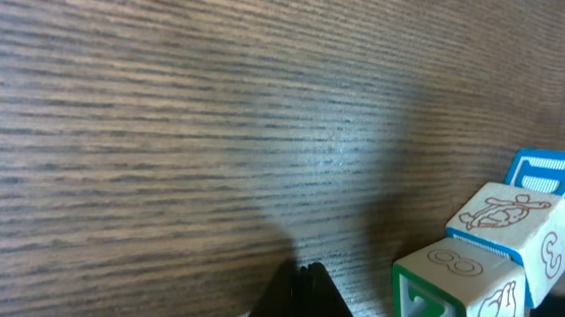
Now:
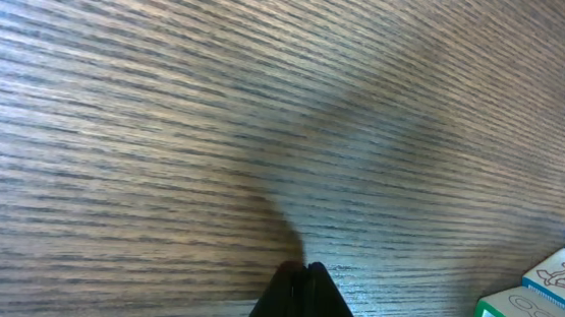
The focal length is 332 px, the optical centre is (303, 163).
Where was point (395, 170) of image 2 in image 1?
[190, 116]
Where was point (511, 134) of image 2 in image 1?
[361, 52]
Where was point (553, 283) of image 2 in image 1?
[475, 225]
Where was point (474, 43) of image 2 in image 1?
out of view
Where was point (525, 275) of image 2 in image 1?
[448, 224]
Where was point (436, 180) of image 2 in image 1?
[264, 123]
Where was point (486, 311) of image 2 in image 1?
[401, 276]
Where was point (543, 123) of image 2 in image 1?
[403, 34]
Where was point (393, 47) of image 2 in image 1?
out of view
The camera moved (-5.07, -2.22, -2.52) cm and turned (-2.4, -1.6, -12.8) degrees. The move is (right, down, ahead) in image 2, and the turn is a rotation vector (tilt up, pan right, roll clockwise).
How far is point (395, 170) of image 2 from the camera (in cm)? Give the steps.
In image 1: (190, 116)
Lens distortion: small
Without the rotation = (190, 116) rotated by (2.4, 1.6, 12.8) degrees = (214, 79)
Parallax in x = 214 - 395 = -181 px
Pixels from centre = 214 - 303 = -89 px
Depth = (focal length · move right - pixels from centre · move ahead) / parallax = (332 · (-5.07) - (-89) · (-2.52)) / (-181) = (-1683.24 - 224.28) / (-181) = -1907.52 / (-181) = 10.5 cm
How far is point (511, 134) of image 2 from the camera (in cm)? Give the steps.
In image 1: (361, 52)
Lens distortion: small
Without the rotation = (361, 52) rotated by (2.4, 1.6, 12.8) degrees = (397, 53)
Parallax in x = 397 - 511 = -114 px
Pixels from centre = 397 - 303 = 94 px
Depth = (focal length · move right - pixels from centre · move ahead) / parallax = (332 · (-5.07) - 94 · (-2.52)) / (-114) = (-1683.24 - (-236.88)) / (-114) = -1446.36 / (-114) = 12.7 cm
